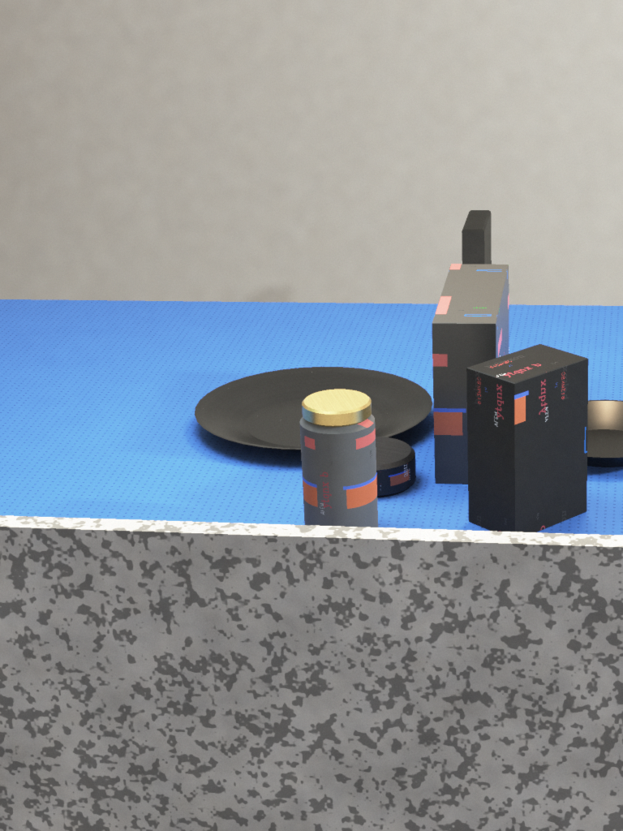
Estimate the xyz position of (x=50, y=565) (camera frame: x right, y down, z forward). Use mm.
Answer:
(-192, 110, 1371)

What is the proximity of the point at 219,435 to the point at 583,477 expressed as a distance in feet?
1.316

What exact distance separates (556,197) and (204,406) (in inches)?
98.46

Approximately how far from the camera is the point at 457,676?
1.346 meters

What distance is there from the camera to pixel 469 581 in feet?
4.323

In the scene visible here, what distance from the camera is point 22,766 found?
1439mm

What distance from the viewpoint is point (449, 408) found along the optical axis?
182.6 centimetres

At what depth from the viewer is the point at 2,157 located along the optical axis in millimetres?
4895

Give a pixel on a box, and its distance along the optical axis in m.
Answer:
(459, 346), 1.802 m

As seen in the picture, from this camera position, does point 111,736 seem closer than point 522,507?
Yes

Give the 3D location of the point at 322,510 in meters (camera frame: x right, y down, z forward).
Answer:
(0.010, 0.087, 1.711)

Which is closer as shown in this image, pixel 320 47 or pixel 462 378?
pixel 462 378

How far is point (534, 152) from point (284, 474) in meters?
2.618

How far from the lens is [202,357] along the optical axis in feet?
7.412

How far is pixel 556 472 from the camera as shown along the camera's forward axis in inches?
68.22

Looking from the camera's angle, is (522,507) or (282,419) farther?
(282,419)

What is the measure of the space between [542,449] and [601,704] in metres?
0.417

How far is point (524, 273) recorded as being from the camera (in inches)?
176.32
